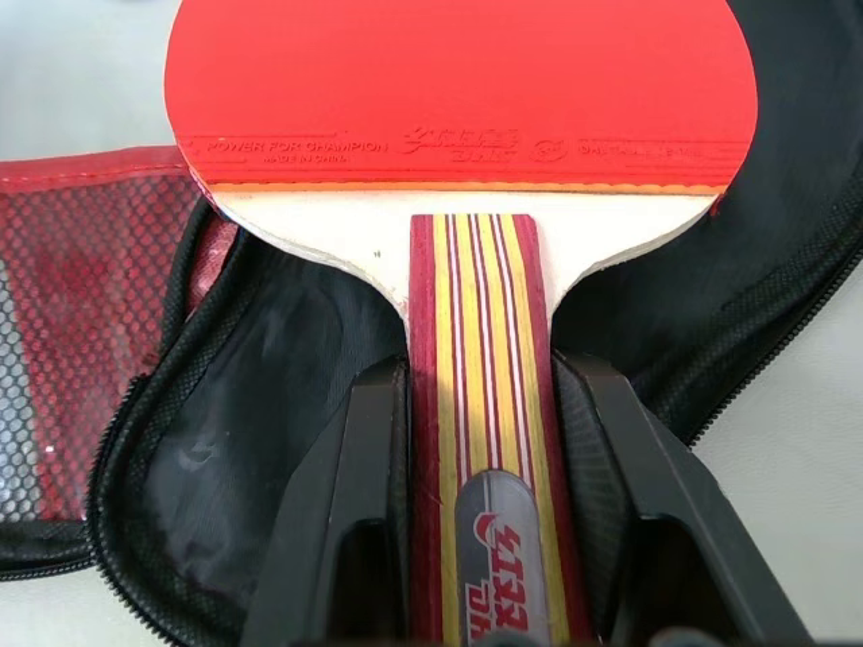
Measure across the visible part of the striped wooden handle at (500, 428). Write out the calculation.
Physical size ≈ 2.2 cm
Edges: (415, 431), (558, 427)
Size in pixels = √((558 - 415)² + (431 - 427)²) = 143 px
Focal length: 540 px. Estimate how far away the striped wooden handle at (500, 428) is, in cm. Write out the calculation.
Depth = focal length · physical size / size in pixels = 540 · 2.2 / 143 = 8.3 cm
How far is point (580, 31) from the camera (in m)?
0.125
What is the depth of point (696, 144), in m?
0.118
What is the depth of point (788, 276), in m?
0.140
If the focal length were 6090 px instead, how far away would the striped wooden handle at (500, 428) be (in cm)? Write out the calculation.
Depth = focal length · physical size / size in pixels = 6090 · 2.2 / 143 = 93.7 cm
